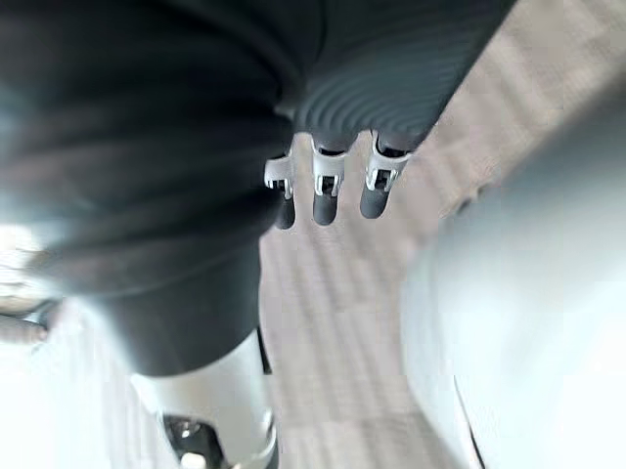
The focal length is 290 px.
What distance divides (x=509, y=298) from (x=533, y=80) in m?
0.556

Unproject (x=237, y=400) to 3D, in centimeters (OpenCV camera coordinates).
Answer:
(-1.4, 3.3, 6.3)

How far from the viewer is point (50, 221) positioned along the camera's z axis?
4.5 centimetres

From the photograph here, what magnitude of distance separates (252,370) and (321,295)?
2.311 feet

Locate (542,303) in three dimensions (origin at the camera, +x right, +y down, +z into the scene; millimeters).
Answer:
(169, 41, 210)

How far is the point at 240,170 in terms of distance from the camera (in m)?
0.050

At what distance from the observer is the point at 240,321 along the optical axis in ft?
0.210

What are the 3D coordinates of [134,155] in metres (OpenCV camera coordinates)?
(-0.024, -0.013, 0.042)

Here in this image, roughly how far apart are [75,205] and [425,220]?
0.664m

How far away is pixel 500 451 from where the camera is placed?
0.787 feet

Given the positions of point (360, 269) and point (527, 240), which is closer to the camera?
point (527, 240)

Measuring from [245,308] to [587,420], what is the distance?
0.234 m

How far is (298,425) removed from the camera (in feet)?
2.467

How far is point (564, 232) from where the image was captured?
0.678ft

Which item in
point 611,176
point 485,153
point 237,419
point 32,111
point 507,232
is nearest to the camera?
point 32,111

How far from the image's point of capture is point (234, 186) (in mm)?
50

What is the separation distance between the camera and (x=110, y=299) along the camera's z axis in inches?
1.93

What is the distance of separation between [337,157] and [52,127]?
0.125m

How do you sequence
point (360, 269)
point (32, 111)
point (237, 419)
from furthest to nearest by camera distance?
point (360, 269)
point (237, 419)
point (32, 111)

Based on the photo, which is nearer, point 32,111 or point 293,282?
point 32,111

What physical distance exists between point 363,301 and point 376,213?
52.2cm

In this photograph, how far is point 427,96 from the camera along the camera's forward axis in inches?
3.06

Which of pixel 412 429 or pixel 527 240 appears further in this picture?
pixel 412 429
